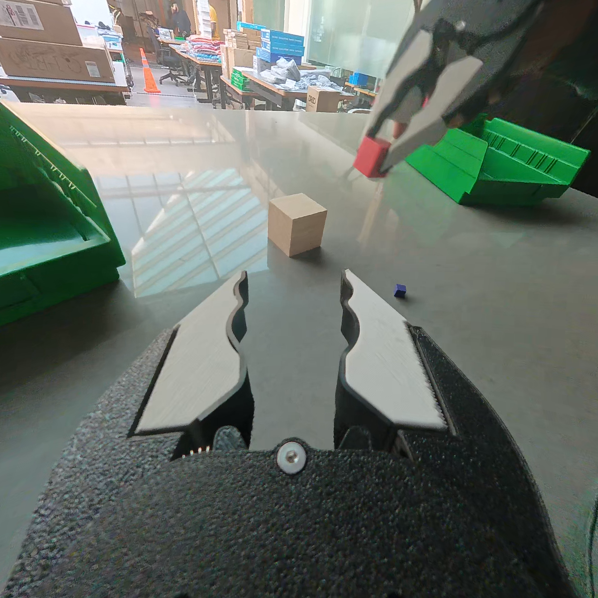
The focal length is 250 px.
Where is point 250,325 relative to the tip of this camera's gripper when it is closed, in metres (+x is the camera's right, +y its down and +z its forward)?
(-0.045, 0.039, 0.077)

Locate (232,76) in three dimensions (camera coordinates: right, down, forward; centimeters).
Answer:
(-85.7, -286.3, 323.2)

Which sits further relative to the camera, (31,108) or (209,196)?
(31,108)

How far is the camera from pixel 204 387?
71mm

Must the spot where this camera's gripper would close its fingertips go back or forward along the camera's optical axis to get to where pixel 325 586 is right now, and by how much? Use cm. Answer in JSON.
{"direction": "back", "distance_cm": 11.5}

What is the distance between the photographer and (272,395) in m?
0.187

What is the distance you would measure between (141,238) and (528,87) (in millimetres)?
1732

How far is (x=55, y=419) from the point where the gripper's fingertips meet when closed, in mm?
181

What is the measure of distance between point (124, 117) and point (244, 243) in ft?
2.005

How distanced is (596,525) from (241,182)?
528 mm

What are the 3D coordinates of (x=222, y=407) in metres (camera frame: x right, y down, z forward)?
(-0.020, 0.029, 0.066)

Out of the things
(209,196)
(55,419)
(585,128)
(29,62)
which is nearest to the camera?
(55,419)

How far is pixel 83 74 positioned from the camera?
68.26 inches

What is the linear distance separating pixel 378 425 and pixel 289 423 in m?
0.125

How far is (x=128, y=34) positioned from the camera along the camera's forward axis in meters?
4.940

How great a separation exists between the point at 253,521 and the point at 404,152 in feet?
0.969

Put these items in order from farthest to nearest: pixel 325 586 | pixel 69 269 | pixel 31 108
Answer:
pixel 31 108 → pixel 69 269 → pixel 325 586

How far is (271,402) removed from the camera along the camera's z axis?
18.4cm

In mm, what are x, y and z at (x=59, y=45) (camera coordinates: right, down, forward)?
(-1524, -1613, 1599)

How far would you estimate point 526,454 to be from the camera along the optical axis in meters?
0.177

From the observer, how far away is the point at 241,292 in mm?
122

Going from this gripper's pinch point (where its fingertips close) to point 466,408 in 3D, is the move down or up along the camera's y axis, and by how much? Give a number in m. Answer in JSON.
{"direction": "down", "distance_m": 0.043}

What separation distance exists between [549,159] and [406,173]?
0.843 feet

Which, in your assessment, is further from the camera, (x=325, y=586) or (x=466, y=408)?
(x=466, y=408)

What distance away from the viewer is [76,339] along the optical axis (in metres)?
0.201

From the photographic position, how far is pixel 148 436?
60mm

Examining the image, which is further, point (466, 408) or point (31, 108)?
point (31, 108)
